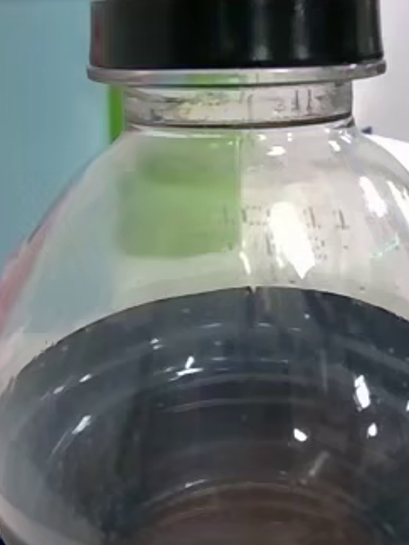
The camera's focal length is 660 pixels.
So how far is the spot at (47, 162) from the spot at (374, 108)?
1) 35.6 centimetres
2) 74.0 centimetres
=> 2) 74.0 centimetres
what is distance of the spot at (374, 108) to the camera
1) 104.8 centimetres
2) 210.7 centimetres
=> 1) 104.8 centimetres
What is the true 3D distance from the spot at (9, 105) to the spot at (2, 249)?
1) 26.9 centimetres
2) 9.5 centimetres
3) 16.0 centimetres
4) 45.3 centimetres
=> 2) 9.5 centimetres
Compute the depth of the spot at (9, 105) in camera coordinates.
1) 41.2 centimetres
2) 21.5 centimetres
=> 1) 41.2 centimetres
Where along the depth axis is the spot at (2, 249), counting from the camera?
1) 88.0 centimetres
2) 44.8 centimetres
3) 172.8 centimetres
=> 2) 44.8 centimetres
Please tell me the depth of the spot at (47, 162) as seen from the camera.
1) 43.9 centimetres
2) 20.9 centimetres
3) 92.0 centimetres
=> 1) 43.9 centimetres
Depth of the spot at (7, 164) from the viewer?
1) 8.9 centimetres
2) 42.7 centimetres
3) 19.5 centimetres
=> 2) 42.7 centimetres
